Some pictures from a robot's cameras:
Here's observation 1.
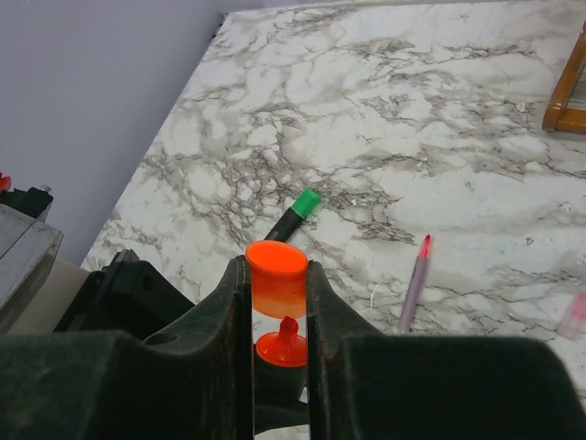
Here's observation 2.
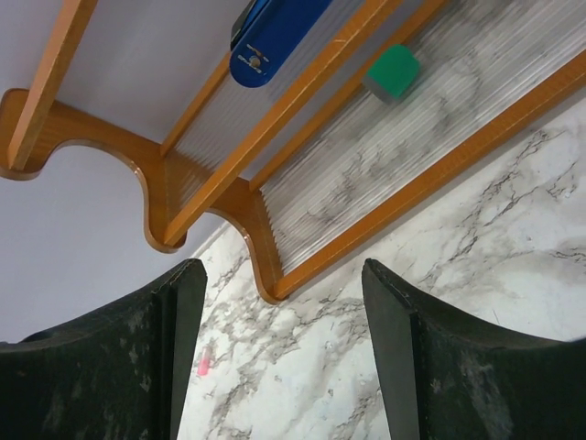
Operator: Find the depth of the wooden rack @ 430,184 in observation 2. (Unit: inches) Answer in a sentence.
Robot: Relative to the camera, the wooden rack @ 430,184 in observation 2 sits at a depth of 12 in.
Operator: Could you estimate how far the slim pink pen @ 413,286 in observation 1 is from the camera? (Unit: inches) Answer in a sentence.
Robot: The z-distance from the camera to the slim pink pen @ 413,286 in observation 1 is 14 in.
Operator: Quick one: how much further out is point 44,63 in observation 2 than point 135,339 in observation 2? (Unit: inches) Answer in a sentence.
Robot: Relative to the camera, point 44,63 in observation 2 is deeper than point 135,339 in observation 2 by 6 in.
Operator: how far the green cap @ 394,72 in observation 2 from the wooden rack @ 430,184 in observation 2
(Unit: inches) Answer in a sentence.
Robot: The Euclidean distance from the green cap @ 394,72 in observation 2 to the wooden rack @ 430,184 in observation 2 measures 5 in.
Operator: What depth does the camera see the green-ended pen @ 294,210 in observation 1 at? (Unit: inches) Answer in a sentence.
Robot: The green-ended pen @ 294,210 in observation 1 appears at a camera distance of 18 in.
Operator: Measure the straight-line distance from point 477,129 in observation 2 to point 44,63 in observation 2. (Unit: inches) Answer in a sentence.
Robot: Going straight from point 477,129 in observation 2 to point 44,63 in observation 2 covers 14 in.
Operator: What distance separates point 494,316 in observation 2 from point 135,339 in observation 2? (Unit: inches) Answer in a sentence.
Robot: Point 494,316 in observation 2 and point 135,339 in observation 2 are 11 in apart.
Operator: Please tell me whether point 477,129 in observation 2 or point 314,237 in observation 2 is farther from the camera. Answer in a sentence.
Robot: As for point 477,129 in observation 2 and point 314,237 in observation 2, the farther away is point 314,237 in observation 2.
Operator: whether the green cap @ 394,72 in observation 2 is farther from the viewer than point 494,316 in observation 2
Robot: Yes
